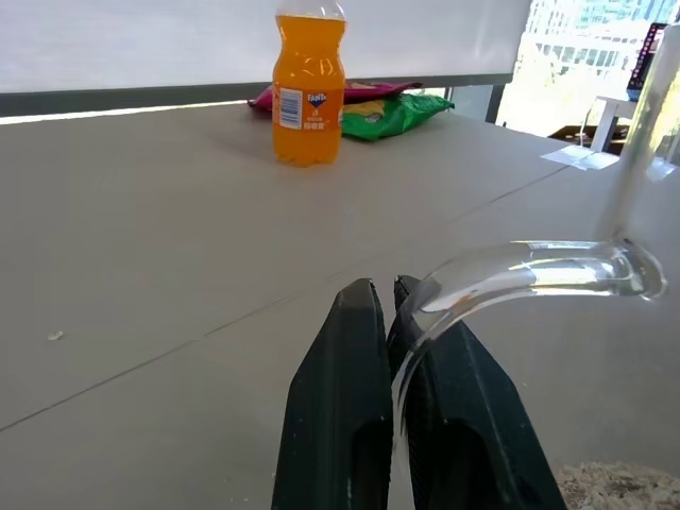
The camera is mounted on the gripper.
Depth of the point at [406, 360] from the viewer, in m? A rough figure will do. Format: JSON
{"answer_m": 0.07}
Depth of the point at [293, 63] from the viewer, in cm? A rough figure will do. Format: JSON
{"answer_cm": 33}
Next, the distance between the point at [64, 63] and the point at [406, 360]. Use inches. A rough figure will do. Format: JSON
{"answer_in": 25}
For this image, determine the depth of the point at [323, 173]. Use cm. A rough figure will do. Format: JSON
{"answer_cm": 36}
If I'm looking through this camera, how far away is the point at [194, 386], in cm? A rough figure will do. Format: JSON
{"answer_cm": 15}
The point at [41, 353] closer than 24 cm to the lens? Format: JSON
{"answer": true}
